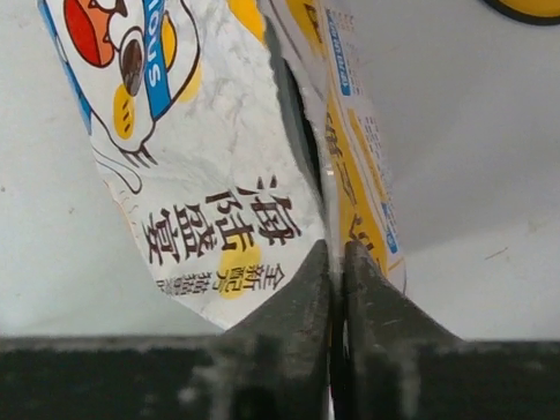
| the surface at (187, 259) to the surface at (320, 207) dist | 0.089 meters. |
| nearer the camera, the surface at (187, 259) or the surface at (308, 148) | The surface at (308, 148). |
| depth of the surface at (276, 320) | 0.088 meters. |
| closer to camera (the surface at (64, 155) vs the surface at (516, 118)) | The surface at (64, 155). |
